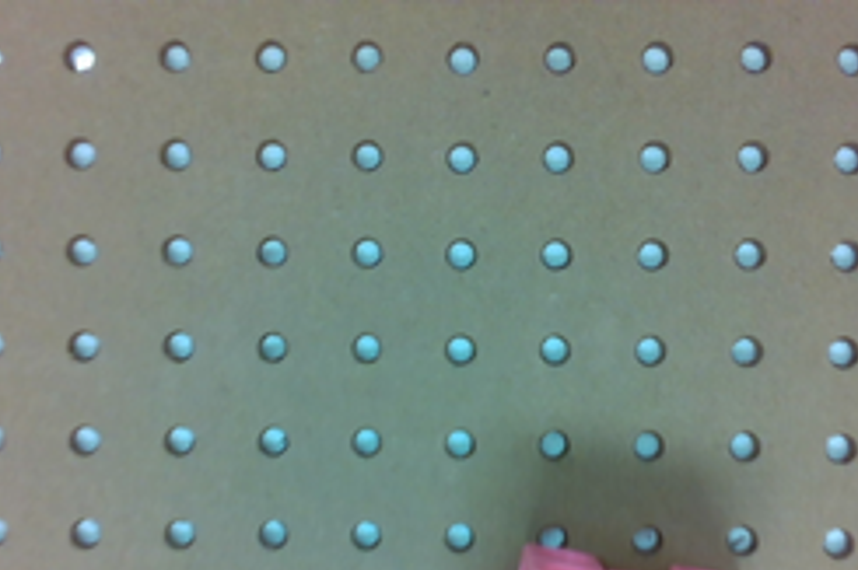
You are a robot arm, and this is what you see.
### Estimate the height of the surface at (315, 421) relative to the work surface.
~0 millimetres

